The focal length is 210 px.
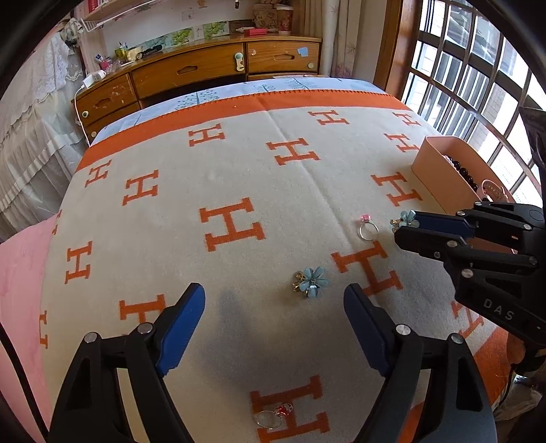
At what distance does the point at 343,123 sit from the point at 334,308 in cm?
24.9

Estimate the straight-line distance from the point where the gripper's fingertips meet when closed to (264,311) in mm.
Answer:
19

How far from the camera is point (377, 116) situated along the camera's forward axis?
0.918 ft

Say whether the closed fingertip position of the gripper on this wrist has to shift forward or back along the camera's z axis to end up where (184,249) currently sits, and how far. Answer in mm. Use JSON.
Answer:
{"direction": "forward", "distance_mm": 26}

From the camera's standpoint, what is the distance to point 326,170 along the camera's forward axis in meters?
0.202

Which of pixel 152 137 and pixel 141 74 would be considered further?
pixel 141 74

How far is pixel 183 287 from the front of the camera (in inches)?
5.51

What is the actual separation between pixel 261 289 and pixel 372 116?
0.320m

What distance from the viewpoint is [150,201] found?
184 mm

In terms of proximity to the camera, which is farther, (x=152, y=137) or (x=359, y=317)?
(x=152, y=137)

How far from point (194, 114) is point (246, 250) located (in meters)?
0.257

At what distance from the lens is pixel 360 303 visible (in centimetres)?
8.9

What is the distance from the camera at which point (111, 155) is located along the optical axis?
0.785ft

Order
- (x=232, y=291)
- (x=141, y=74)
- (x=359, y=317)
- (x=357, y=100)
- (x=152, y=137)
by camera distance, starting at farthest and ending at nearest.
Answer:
(x=141, y=74), (x=357, y=100), (x=152, y=137), (x=232, y=291), (x=359, y=317)

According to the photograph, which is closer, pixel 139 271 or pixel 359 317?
pixel 359 317

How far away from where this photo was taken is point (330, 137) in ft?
0.771

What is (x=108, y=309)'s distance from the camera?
0.126 m

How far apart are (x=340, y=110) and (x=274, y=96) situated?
112mm

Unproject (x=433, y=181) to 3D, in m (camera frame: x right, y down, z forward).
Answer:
(0.183, -0.057, 0.181)

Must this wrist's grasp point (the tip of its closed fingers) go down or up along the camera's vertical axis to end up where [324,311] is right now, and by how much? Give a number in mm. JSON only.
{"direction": "down", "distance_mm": 19}

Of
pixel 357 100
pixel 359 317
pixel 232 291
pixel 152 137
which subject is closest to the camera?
pixel 359 317

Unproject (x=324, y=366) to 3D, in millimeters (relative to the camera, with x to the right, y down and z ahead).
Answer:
(34, 86, 111)

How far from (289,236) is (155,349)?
12.3 centimetres

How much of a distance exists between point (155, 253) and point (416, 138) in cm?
38.1

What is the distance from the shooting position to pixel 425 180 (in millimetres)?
192

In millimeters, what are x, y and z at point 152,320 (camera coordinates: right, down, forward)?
(-87, 65, 125)

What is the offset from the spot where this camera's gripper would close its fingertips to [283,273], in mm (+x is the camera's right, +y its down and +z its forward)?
(8, -5, 15)
